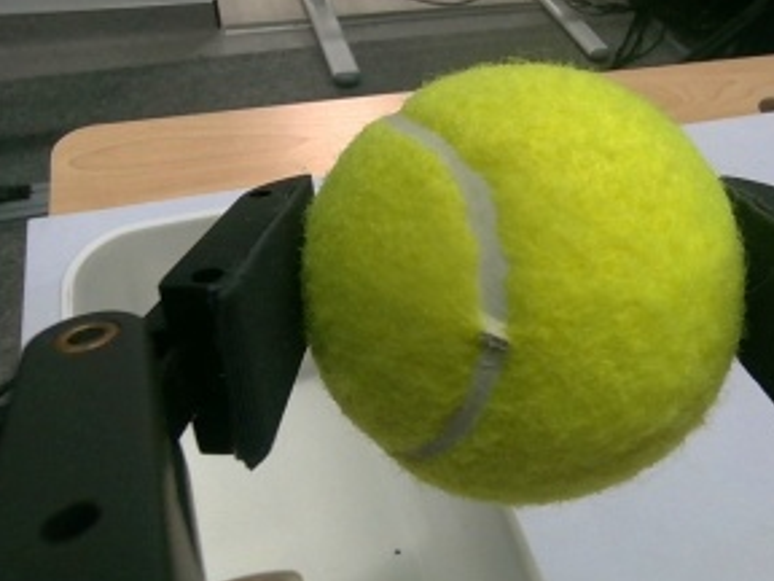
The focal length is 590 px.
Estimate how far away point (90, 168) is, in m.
0.350
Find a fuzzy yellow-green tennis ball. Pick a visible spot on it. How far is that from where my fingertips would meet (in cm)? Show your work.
Where the fingertips would meet: pixel (501, 241), depth ~ 10.8 cm
Fuzzy yellow-green tennis ball: pixel (525, 259), depth ~ 7.3 cm
Ahead = object depth - fingertip depth = 7.3 - 10.8 = -3.5 cm
Right of the fingertips ~ 0.1 cm
Down from the fingertips ~ 0.4 cm
Total distance = sqrt(ahead**2 + right**2 + down**2) = sqrt((-3.5)**2 + 0.1**2 + 0.4**2) = 3.5 cm
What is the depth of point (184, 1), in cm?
160.6
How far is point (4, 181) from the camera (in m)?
1.176
